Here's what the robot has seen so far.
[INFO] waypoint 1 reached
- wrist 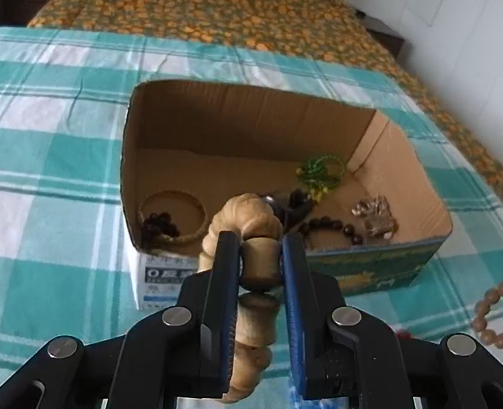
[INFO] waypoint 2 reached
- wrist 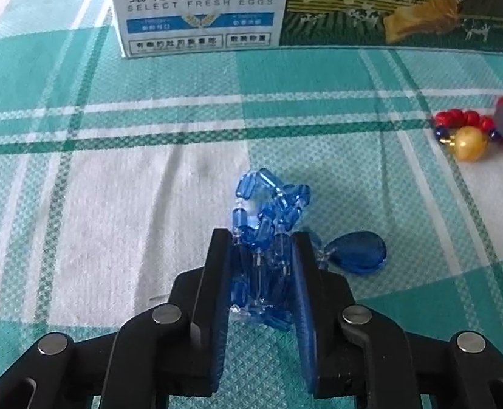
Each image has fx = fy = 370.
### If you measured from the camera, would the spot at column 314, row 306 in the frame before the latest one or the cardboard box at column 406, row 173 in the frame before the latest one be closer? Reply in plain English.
Going with the spot at column 314, row 306 in the frame before the latest one.

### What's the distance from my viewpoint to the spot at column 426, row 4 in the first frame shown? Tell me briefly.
It's about 2.315m away.

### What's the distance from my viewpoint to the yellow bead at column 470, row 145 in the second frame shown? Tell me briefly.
About 0.154m from the camera.

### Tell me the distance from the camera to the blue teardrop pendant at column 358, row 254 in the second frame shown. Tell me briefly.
I'd say 0.130m.

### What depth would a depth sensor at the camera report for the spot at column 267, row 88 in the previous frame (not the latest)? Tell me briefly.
It's roughly 0.381m from the lens.

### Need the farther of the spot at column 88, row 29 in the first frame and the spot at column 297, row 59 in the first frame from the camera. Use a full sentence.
I think the spot at column 88, row 29 in the first frame.

